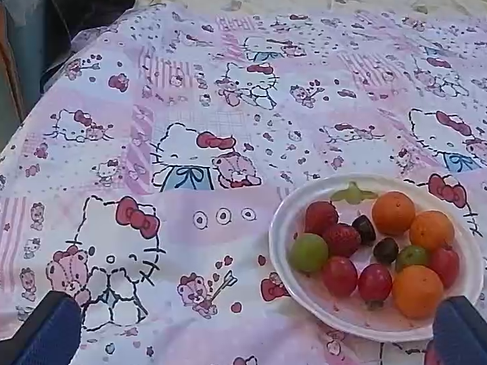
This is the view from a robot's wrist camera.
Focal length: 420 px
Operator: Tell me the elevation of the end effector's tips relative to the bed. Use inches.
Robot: about 6.4 inches
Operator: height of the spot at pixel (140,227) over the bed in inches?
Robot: about 0.8 inches
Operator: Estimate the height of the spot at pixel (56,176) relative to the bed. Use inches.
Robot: about 1.3 inches
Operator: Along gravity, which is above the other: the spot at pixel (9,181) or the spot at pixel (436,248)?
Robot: the spot at pixel (9,181)
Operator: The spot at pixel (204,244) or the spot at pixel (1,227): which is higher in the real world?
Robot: the spot at pixel (1,227)
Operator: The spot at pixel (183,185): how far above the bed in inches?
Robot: about 0.7 inches
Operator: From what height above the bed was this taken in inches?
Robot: about 10.7 inches
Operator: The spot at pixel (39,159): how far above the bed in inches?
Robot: about 1.7 inches
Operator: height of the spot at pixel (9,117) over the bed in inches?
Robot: about 0.8 inches
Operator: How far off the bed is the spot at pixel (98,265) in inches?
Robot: about 0.6 inches
